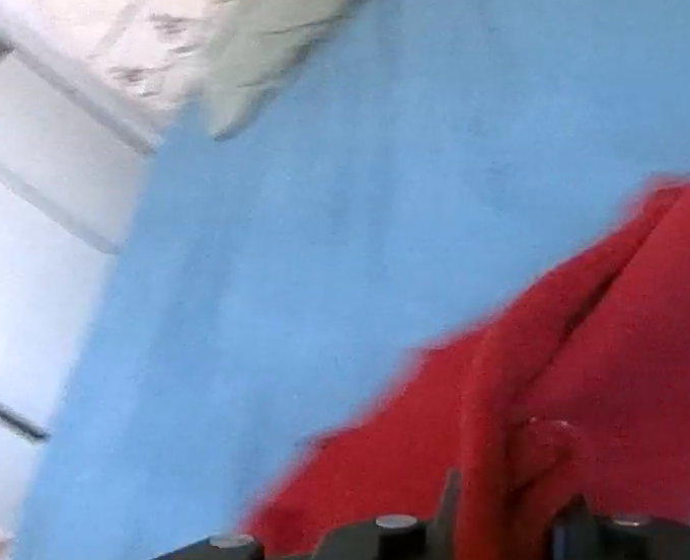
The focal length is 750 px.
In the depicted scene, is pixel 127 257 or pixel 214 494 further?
pixel 127 257

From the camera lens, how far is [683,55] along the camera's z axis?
0.34m

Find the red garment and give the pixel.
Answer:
(637, 303)

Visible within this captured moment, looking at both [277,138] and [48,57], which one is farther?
[48,57]

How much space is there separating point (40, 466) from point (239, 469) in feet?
1.96

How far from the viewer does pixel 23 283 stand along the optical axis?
4.235ft

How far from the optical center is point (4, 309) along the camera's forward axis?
4.038 feet

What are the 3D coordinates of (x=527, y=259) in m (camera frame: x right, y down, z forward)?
(0.086, -0.010, 0.350)

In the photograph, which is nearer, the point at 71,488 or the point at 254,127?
the point at 71,488

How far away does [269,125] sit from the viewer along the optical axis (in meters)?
0.99

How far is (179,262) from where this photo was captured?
92.9 centimetres

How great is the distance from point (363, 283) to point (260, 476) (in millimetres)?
136

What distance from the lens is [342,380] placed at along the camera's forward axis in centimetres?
43.0

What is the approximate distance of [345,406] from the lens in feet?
1.34

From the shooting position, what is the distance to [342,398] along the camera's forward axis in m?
0.42

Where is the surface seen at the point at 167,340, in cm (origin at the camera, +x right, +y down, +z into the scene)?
(-18.7, 6.1, 77.7)

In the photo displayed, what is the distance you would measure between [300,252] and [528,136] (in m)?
0.24

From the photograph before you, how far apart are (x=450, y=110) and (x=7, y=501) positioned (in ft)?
2.92
